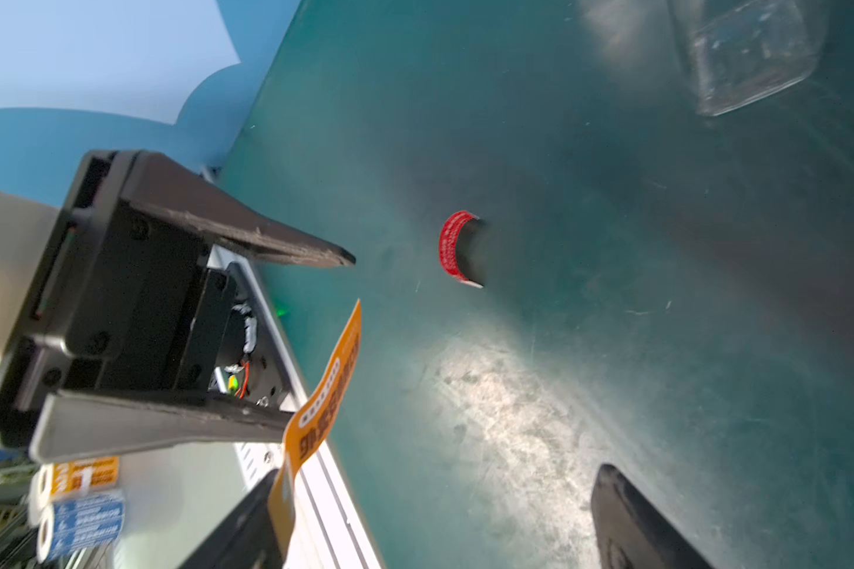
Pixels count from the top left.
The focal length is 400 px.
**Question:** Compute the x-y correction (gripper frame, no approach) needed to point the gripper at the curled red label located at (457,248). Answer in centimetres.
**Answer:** right: 1.7, then down: 3.6

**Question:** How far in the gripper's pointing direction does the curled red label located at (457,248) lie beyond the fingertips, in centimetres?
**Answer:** 22.0

